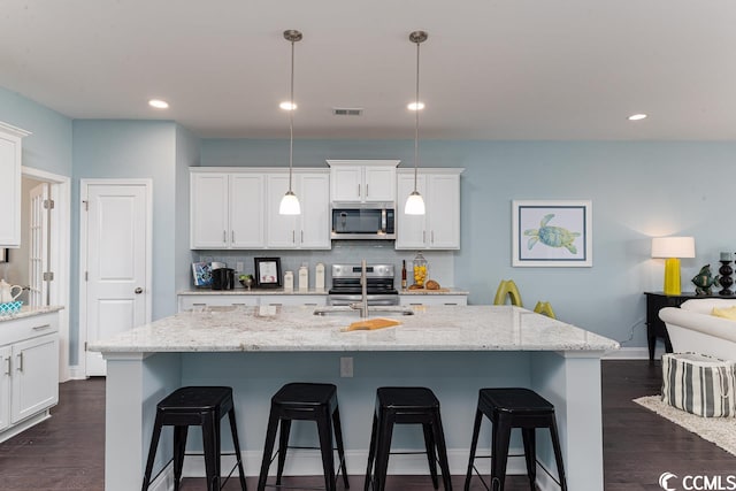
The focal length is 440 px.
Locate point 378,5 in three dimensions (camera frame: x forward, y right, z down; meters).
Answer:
(2.40, 0.06, -1.31)

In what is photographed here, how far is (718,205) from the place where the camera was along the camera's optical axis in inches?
209

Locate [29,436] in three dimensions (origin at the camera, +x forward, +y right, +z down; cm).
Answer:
(307, -235, 132)

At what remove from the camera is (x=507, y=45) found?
2.86 meters

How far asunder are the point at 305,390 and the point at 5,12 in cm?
263

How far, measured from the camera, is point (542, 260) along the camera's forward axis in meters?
5.23

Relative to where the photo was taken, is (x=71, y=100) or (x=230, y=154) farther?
(x=230, y=154)

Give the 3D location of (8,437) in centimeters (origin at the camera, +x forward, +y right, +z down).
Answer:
(304, -246, 132)

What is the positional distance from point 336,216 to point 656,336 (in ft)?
12.6

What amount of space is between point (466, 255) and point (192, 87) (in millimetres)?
3346

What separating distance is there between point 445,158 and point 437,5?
288 centimetres

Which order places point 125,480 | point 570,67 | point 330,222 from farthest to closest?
point 330,222 → point 570,67 → point 125,480

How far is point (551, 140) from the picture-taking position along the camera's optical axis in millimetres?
5230

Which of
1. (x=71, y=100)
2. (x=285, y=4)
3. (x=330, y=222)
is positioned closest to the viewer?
(x=285, y=4)

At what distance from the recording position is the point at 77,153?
14.5 ft

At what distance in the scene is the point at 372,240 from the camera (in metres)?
5.12

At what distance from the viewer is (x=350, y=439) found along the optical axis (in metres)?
2.46

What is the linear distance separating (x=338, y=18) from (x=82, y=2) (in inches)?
54.1

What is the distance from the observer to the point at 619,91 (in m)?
3.66

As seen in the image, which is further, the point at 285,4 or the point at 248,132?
the point at 248,132

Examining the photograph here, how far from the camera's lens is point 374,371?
246cm

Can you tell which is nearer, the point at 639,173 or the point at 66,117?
the point at 66,117

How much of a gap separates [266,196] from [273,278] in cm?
92
